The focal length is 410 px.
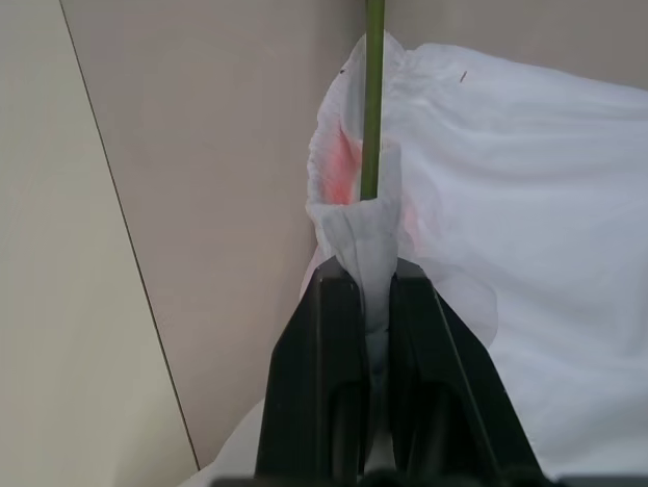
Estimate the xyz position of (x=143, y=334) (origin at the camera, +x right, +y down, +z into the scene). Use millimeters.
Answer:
(-125, 63, 282)

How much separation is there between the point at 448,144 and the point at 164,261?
205mm

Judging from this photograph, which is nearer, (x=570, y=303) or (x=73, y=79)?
(x=570, y=303)

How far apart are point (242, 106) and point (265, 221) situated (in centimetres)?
9.1

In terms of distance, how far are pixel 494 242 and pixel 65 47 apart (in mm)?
403

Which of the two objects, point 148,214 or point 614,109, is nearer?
point 614,109

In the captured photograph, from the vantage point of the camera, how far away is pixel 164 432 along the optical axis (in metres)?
0.263

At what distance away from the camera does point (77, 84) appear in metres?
0.357

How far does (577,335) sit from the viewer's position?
213mm

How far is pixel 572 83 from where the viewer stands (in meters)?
0.240

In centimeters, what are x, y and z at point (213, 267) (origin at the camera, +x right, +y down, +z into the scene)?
(-7.4, 1.7, 27.7)

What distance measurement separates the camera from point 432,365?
62 mm

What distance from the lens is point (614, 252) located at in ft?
0.717

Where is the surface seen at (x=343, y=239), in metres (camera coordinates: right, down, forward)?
(0.004, -0.001, 0.077)

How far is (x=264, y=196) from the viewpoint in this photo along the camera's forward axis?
27.1 centimetres

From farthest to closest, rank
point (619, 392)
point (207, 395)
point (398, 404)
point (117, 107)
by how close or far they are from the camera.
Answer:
point (117, 107), point (207, 395), point (619, 392), point (398, 404)

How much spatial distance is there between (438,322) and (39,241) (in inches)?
14.33

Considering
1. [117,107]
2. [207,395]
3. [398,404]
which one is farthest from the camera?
[117,107]

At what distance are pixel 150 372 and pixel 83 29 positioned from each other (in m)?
0.314

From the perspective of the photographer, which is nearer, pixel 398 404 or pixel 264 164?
pixel 398 404

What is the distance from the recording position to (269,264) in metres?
0.265

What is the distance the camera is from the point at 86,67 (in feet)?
1.175

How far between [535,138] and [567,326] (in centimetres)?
10.9
